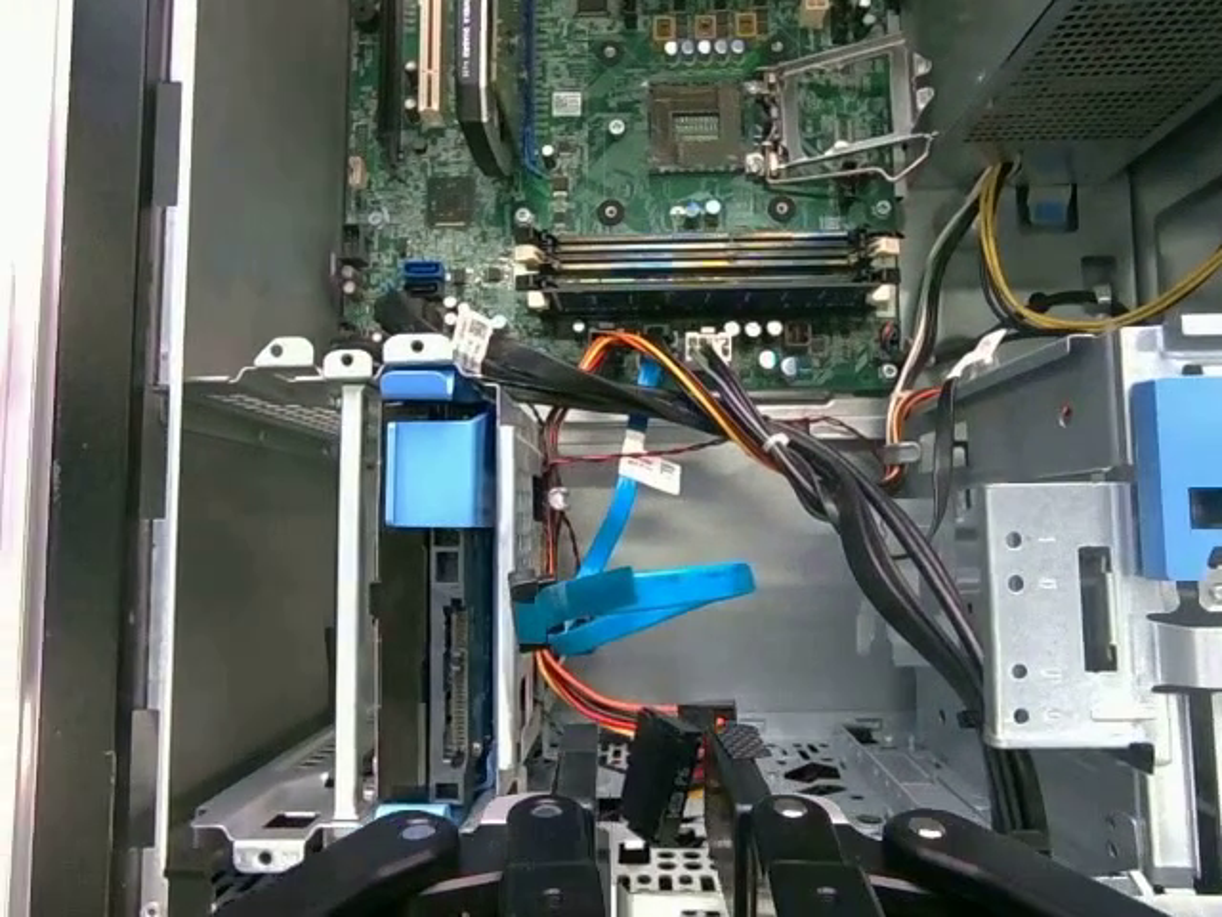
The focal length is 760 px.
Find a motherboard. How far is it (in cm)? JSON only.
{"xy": [669, 170], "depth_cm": 33.1}
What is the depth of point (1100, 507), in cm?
17.4
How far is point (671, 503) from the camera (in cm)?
34.2
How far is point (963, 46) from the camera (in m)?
0.275
